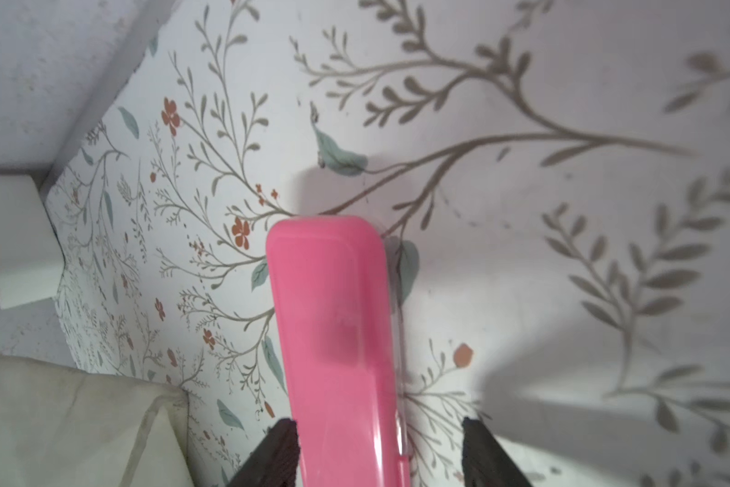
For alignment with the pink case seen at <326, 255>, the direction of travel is left.
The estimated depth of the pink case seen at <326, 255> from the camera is 9.9 centimeters.
